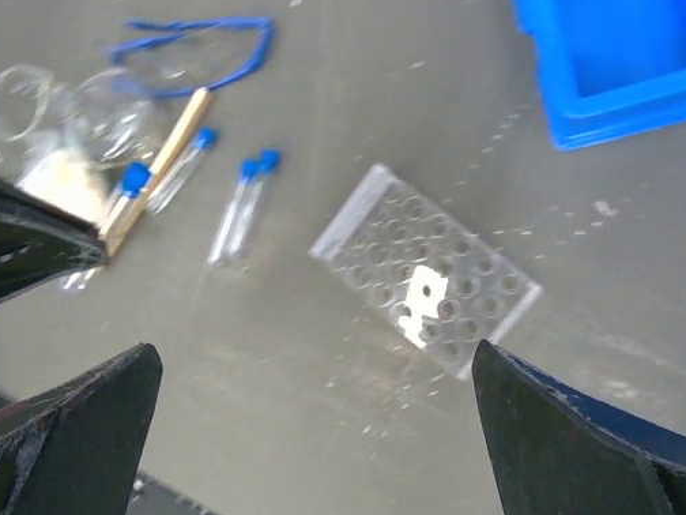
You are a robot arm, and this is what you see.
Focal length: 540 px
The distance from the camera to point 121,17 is 470 mm.
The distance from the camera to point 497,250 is 364 mm.
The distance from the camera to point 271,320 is 408 mm.
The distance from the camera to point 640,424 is 92 mm.
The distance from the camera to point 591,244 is 347 mm.
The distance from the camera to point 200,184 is 435 mm.
